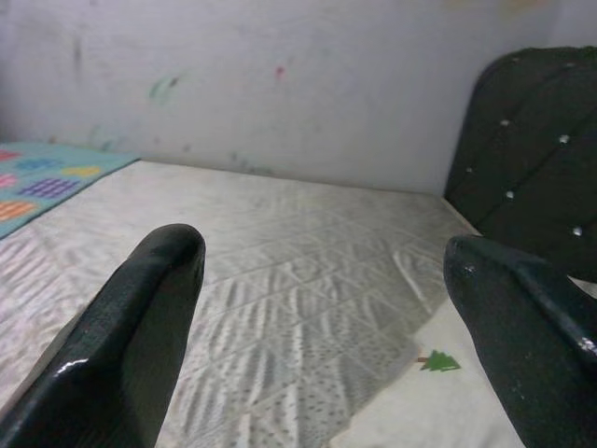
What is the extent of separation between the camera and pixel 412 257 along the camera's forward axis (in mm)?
1014

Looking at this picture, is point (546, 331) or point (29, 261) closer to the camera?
point (546, 331)

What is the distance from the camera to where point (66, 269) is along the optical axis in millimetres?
771

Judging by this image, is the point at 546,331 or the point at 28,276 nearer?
the point at 546,331

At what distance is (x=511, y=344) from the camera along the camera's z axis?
0.243 feet

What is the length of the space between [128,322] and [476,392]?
45.0 cm

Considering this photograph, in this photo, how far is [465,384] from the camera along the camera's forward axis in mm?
430

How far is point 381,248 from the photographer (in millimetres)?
1037

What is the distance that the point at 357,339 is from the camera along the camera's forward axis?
0.689 meters

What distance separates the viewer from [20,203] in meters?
1.005

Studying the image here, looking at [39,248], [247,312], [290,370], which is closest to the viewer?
[290,370]

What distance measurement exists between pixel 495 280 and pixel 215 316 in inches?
26.10

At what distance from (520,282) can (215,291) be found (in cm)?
73.2

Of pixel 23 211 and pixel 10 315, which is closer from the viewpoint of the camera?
pixel 10 315

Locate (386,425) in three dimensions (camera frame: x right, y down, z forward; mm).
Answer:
(94, 228, 426)

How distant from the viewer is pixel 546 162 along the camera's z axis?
94.5 centimetres

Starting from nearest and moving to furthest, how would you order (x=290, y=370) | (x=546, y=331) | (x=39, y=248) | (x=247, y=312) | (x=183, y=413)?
(x=546, y=331) < (x=183, y=413) < (x=290, y=370) < (x=247, y=312) < (x=39, y=248)

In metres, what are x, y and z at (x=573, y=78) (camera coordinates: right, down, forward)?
(0.651, -0.345, 0.914)

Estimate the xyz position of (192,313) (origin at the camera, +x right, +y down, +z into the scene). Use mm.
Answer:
(-27, 23, 94)

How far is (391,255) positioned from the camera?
39.76 inches

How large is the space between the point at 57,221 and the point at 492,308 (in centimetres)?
108.6

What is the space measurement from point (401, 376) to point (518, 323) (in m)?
0.452

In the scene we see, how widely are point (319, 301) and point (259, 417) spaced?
29.8cm
